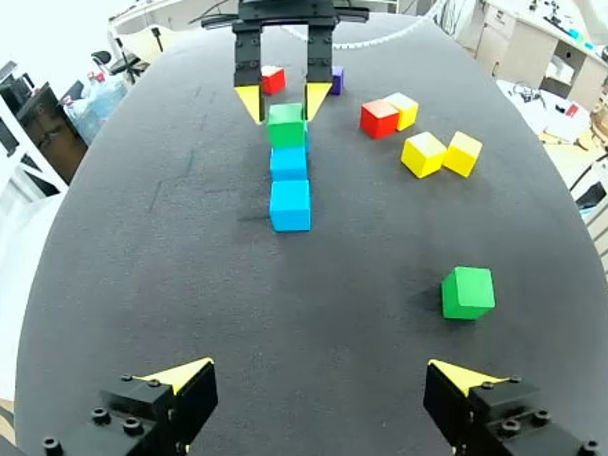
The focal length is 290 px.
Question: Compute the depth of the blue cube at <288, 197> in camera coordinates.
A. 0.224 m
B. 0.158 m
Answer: A

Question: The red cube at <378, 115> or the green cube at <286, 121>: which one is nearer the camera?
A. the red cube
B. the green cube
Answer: B

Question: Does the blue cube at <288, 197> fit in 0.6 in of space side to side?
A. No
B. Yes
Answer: A

